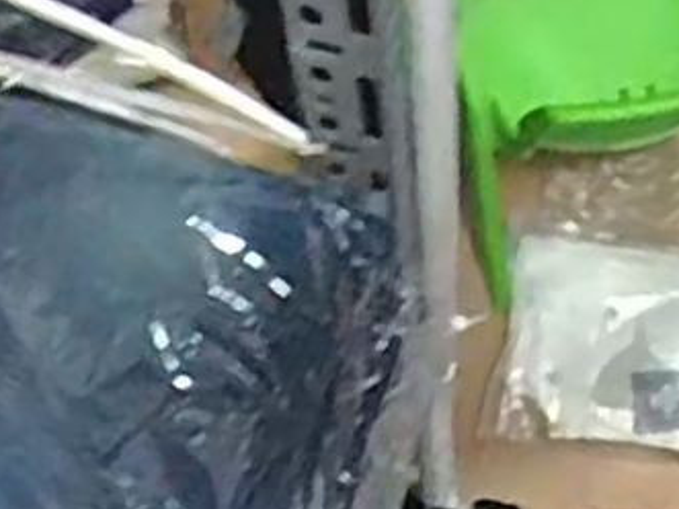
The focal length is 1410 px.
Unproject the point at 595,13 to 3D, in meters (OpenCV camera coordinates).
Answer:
(0.269, -0.253, 1.473)

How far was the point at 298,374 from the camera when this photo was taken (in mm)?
577

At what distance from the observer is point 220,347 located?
1.846 ft

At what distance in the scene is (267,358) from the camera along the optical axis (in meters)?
0.571

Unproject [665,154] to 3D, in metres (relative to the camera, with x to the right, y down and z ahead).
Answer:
(0.390, -0.119, 1.677)

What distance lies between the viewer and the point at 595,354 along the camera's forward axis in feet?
5.033

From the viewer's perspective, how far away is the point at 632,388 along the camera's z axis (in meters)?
1.519

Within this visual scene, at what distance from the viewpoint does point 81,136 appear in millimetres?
635

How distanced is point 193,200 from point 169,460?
11.6 centimetres

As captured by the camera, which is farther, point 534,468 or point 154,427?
point 534,468

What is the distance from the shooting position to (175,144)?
62.7 centimetres

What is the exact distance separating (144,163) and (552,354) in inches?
38.87

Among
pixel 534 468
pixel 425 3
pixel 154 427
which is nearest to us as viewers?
pixel 425 3

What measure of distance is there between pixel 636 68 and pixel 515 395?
1.227 ft

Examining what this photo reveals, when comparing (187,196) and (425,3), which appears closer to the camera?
(425,3)

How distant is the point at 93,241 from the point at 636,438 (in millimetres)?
1022

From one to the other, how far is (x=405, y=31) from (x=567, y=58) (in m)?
1.038

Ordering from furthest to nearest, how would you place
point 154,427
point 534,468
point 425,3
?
point 534,468
point 154,427
point 425,3

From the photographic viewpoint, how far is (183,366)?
0.558 metres

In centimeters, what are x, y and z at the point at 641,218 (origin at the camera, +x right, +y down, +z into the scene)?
(36.2, -4.3, 168.3)

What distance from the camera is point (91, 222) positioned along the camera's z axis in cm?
60.4

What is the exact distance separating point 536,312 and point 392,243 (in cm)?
97.9
